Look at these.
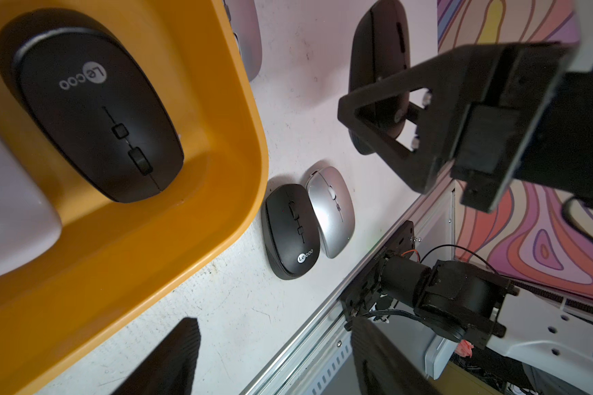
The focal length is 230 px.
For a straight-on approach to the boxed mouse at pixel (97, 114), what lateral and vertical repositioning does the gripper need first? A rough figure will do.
Roughly 0.09 metres to the left and 0.07 metres up.
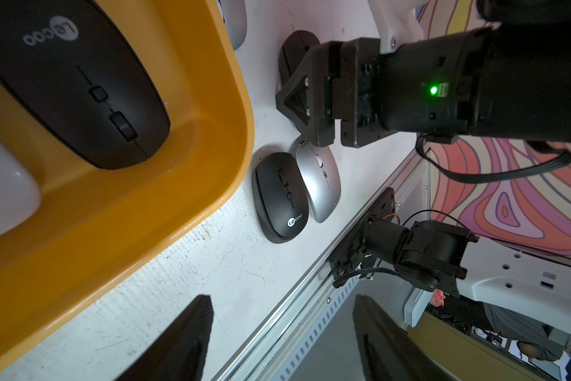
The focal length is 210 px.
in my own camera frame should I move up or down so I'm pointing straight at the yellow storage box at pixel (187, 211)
Camera frame says up.
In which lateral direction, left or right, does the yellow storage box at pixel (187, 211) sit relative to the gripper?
For the yellow storage box at pixel (187, 211), it's left.
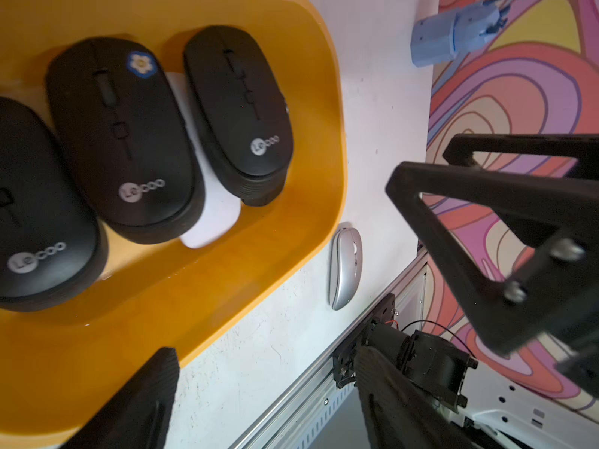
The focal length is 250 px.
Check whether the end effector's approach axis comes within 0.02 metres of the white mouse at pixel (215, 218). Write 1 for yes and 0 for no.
0
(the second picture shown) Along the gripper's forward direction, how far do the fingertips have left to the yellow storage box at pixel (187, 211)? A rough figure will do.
0.05 metres or so.
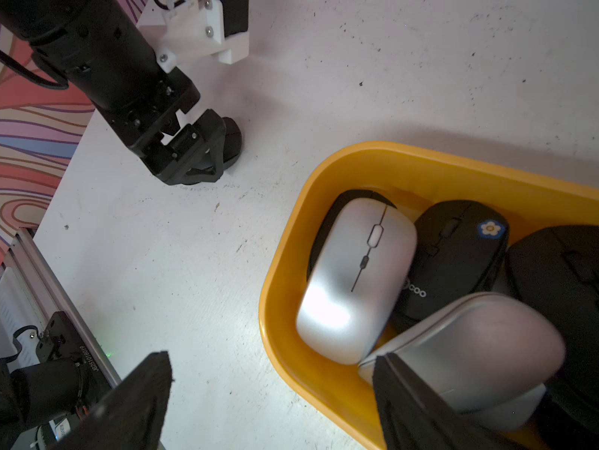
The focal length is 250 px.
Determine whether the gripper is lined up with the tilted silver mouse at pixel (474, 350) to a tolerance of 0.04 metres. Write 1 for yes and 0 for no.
0
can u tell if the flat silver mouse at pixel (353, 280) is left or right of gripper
Right, I think.
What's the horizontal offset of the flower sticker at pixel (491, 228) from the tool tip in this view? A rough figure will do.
Looks like 0.13 metres to the right.
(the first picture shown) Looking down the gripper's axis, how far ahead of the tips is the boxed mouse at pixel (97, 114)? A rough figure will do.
Roughly 0.06 metres ahead of the tips.
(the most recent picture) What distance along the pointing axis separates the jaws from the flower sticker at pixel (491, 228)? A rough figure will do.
Around 0.08 metres forward.
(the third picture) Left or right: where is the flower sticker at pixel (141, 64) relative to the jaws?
Going by the photo, left.
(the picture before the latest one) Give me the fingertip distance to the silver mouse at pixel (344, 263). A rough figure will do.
0.25 metres from the fingertips.
